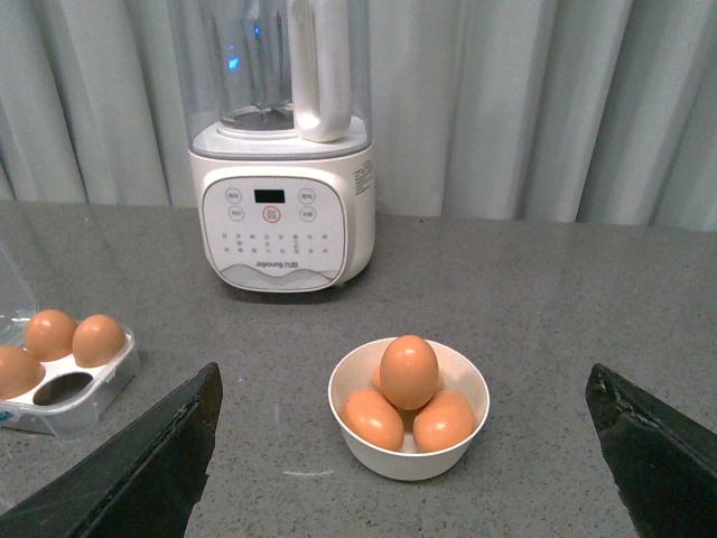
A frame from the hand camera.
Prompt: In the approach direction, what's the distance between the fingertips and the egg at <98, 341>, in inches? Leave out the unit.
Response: 8.7

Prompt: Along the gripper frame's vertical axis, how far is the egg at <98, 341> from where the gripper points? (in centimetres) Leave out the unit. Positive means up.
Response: -16.7

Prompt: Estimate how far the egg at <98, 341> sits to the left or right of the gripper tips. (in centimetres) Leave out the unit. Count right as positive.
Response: -23.1

